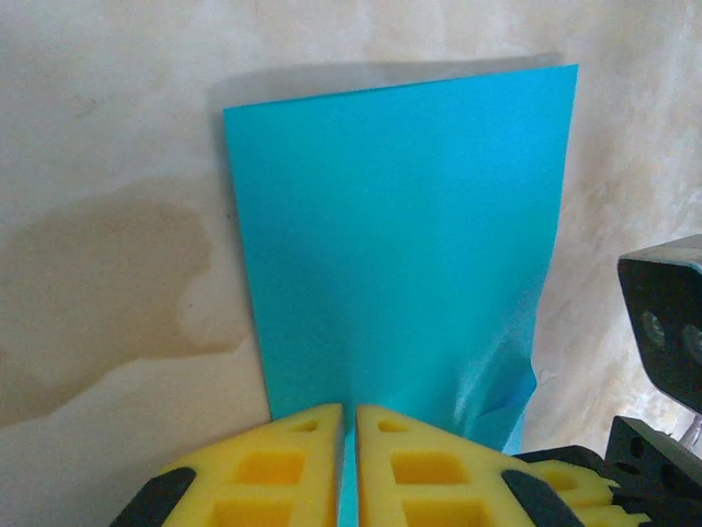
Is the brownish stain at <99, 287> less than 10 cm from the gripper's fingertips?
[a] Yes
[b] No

[a]

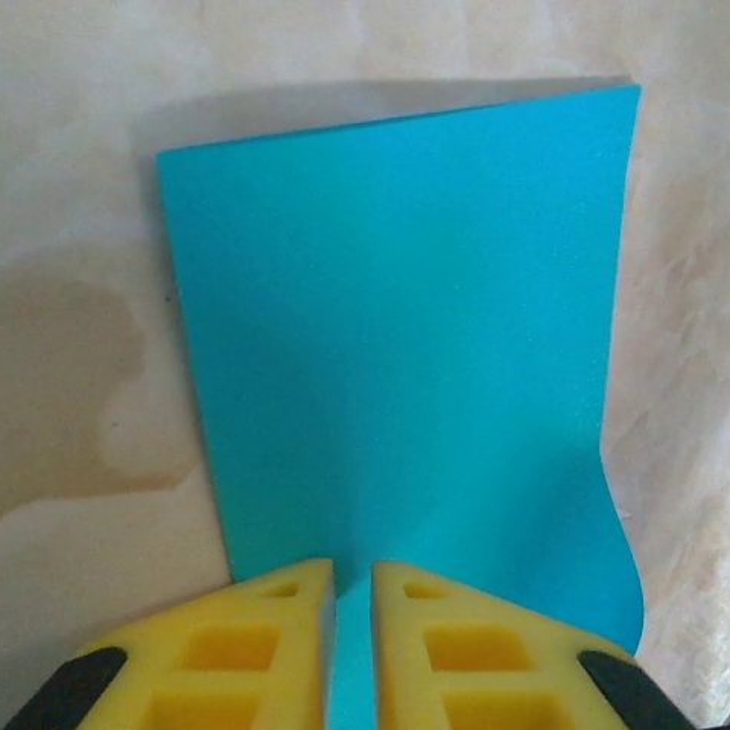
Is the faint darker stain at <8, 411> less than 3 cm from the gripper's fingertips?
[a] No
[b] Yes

[a]

